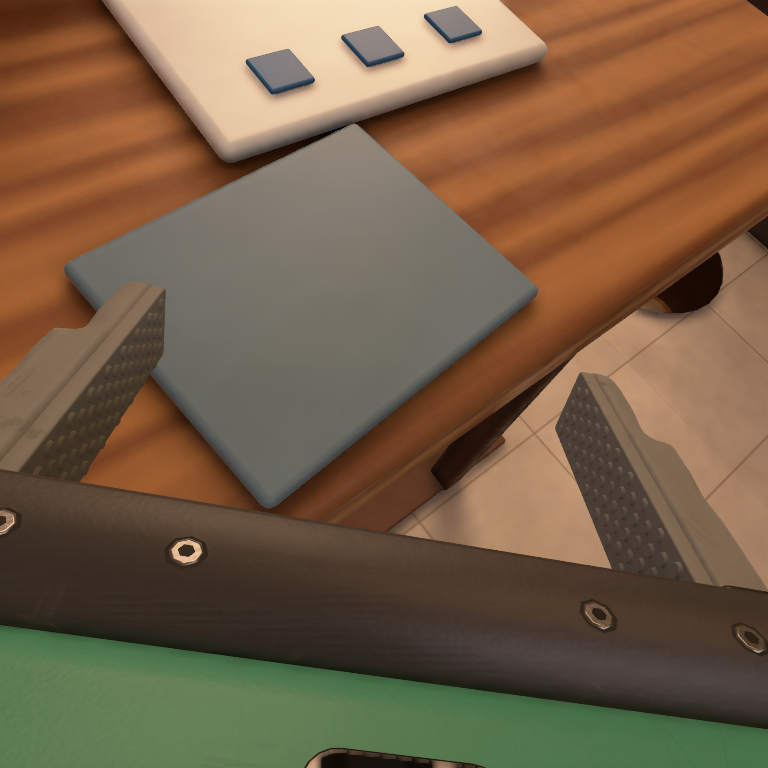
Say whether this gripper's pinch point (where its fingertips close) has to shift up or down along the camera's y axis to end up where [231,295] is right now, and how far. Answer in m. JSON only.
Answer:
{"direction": "up", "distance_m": 0.030}

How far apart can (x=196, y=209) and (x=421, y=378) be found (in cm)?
12.2

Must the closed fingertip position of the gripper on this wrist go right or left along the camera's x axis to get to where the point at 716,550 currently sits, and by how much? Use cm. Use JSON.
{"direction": "right", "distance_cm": 6.4}

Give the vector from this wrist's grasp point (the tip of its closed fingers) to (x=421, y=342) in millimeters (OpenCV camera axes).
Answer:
(18, -11, 87)

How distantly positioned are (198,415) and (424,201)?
0.15 meters

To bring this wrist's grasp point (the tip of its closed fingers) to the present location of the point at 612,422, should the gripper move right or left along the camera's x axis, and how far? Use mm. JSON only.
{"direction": "right", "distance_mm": 58}

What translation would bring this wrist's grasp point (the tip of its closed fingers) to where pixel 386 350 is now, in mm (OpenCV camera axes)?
(4, -8, 82)

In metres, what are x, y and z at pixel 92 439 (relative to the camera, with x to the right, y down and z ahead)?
(-0.058, 0.011, 0.121)

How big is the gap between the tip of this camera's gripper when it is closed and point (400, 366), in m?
0.08

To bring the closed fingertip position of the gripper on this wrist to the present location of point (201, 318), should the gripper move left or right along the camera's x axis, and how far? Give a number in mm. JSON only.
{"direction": "left", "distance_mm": 69}

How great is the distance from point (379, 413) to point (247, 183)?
125 millimetres

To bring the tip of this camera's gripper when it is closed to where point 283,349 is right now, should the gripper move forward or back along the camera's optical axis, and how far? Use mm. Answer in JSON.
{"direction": "forward", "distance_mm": 74}

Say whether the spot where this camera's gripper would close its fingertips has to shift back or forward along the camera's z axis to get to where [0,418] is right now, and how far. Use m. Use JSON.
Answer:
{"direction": "back", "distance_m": 0.066}

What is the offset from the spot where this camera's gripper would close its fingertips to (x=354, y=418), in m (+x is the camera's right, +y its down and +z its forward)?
(-0.008, 0.019, 0.066)

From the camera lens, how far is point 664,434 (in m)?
1.31

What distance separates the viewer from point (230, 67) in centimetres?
30.2

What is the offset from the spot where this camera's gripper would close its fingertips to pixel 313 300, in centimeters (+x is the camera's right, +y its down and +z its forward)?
(-2.6, -2.9, 8.7)

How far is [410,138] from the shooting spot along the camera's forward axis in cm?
32.1

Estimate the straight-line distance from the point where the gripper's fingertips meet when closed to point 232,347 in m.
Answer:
0.09

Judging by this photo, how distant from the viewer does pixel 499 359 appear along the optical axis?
26.5 cm
